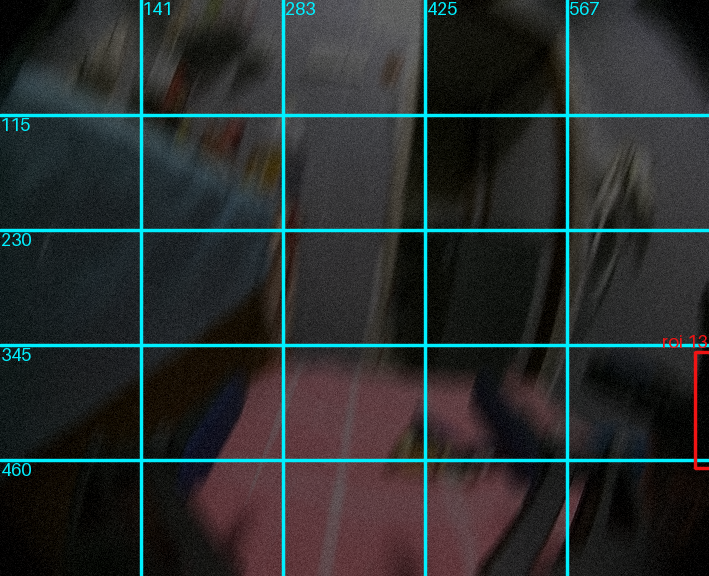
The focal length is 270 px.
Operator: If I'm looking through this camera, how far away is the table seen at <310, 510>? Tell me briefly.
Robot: Depth: 15.9 centimeters.
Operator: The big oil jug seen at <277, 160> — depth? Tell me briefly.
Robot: Somewhere near 47.0 centimeters.
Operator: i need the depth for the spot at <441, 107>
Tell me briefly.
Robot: Estimated at 173.8 centimeters.
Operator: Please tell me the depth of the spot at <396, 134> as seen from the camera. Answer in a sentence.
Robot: It's roughly 62.9 centimeters from the lens.
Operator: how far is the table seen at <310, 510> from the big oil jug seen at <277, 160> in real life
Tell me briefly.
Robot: approx 54.7 centimeters
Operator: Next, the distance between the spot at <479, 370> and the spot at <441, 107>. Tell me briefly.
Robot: Around 198.4 centimeters, point to point.
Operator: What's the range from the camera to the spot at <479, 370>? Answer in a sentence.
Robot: The spot at <479, 370> sits about 119.5 centimeters away.
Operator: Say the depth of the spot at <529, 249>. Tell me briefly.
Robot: Maybe 110.7 centimeters.
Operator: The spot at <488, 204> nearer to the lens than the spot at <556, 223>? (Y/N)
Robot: N
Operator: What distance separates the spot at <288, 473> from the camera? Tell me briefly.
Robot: Approximately 18.6 centimeters.
